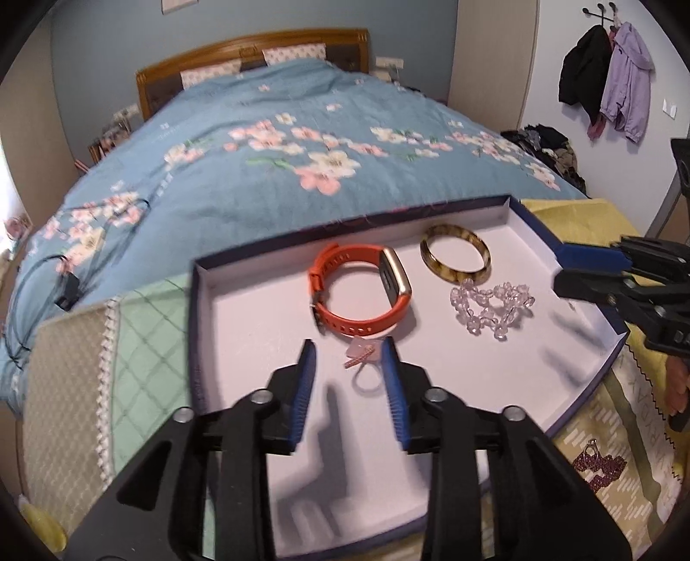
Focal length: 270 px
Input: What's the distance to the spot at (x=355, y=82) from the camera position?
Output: ~1.286 meters
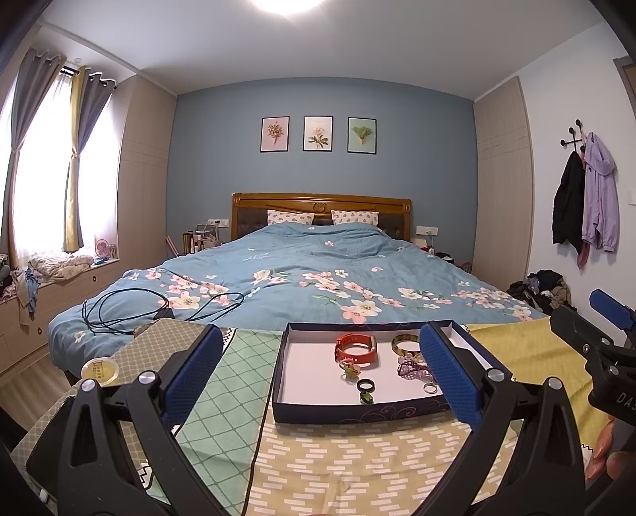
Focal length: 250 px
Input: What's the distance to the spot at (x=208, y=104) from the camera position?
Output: ~2.268 meters
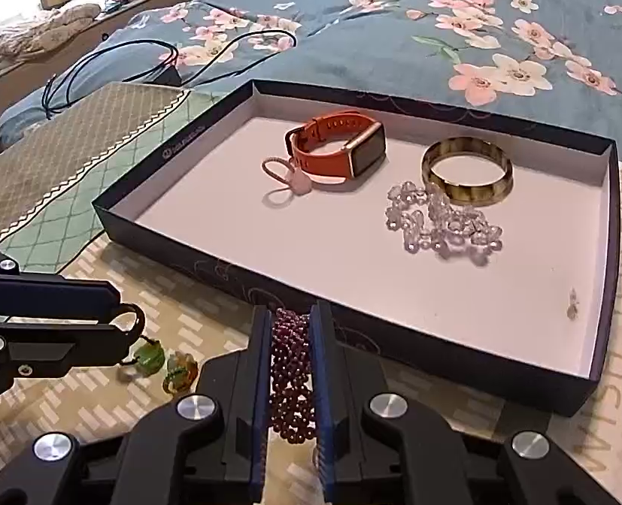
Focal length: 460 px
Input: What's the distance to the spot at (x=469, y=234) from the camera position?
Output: ~0.257 meters
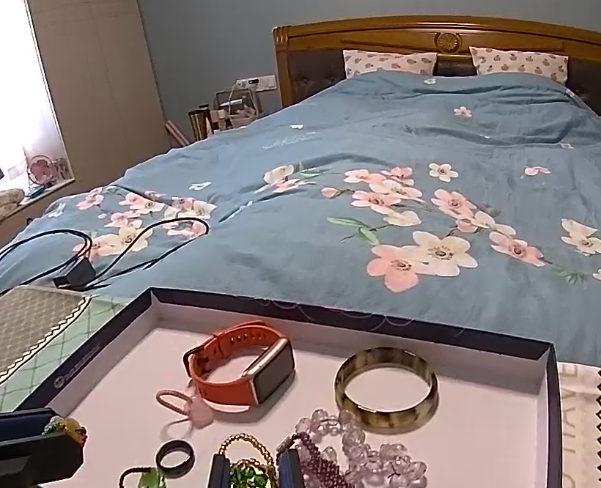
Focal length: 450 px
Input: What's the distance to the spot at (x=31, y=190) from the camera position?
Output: ~2.215 meters
